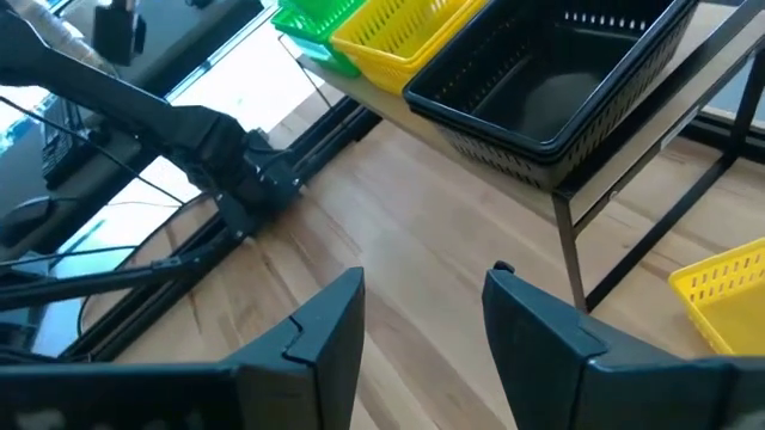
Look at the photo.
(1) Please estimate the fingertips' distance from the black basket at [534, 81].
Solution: Measured at the fingertips, my distance to the black basket at [534, 81] is 237 millimetres.
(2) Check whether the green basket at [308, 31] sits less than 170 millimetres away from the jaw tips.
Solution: No.
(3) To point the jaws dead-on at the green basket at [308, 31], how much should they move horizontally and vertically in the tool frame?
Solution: The alignment correction needed for the green basket at [308, 31] in the gripper's frame is 93 millimetres to the left and 92 millimetres up.
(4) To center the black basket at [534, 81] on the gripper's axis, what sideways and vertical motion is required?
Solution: Aligning the claw with the black basket at [534, 81] in the gripper's own frame takes 97 millimetres to the right and 48 millimetres up.
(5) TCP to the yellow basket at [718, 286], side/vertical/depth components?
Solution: The arm brings its fingertips to the yellow basket at [718, 286] by translating the gripper 234 millimetres to the right, 95 millimetres down and 154 millimetres forward.
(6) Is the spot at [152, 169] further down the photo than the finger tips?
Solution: No.
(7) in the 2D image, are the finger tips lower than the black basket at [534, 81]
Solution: Yes.
